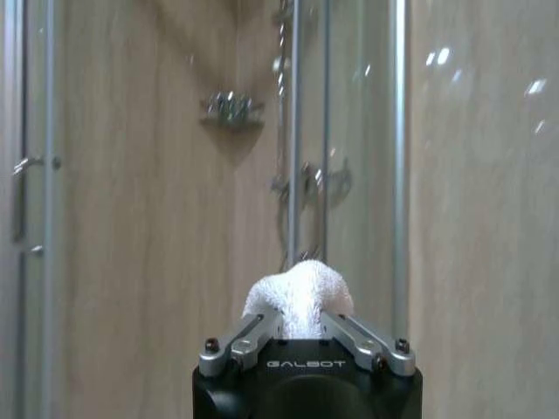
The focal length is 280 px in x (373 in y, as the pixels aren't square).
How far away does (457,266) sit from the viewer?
2.330ft

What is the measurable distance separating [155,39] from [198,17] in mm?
222

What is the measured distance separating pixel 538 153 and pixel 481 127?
116mm

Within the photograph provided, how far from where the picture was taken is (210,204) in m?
1.25

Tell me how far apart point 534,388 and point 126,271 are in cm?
119.1

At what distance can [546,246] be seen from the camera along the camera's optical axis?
607 millimetres

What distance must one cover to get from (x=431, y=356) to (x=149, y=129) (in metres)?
1.09

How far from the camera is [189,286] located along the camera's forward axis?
3.873 feet

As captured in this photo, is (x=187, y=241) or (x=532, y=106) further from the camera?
(x=187, y=241)

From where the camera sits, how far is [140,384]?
1051 millimetres

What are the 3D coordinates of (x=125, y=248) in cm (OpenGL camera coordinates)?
(-56.3, -9.0, -100.9)

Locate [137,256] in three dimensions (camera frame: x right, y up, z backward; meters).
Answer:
(-0.533, -0.114, -1.039)

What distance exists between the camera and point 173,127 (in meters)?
1.13

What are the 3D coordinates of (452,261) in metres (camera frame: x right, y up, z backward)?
(0.432, -0.089, -0.718)

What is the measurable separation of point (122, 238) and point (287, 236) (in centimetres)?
59.9

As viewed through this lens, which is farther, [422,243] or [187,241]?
[187,241]

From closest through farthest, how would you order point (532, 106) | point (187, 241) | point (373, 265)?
1. point (532, 106)
2. point (373, 265)
3. point (187, 241)

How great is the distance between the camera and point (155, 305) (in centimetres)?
108.9

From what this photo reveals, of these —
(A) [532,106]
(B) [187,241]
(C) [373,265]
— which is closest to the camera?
(A) [532,106]

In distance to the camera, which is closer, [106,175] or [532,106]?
[532,106]

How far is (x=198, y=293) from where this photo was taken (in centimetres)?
120.9

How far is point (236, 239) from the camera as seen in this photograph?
1.30 meters

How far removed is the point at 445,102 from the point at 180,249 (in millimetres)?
993
